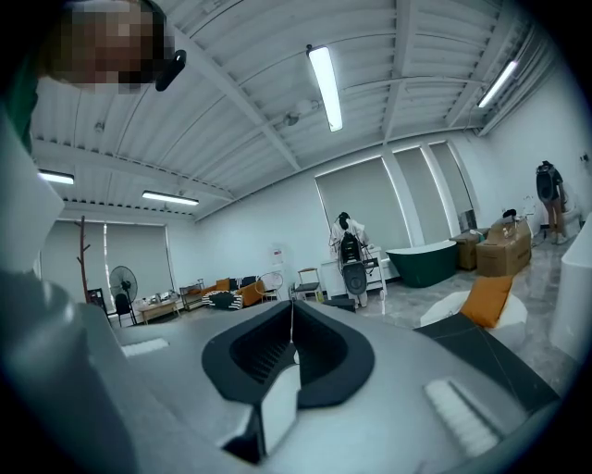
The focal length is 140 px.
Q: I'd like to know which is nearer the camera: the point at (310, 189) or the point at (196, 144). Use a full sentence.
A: Weighing the point at (310, 189) against the point at (196, 144) for camera distance, the nearer is the point at (196, 144).
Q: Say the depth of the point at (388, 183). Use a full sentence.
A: The camera is separated from the point at (388, 183) by 2.38 m.
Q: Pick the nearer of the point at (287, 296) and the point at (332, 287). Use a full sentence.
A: Looking at the point at (287, 296) and the point at (332, 287), the camera sits closer to the point at (332, 287).
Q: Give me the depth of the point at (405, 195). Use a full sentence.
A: The estimated depth of the point at (405, 195) from the camera is 2.18 m.
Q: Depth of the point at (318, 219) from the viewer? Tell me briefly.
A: The scene depth at the point at (318, 219) is 2.81 m.
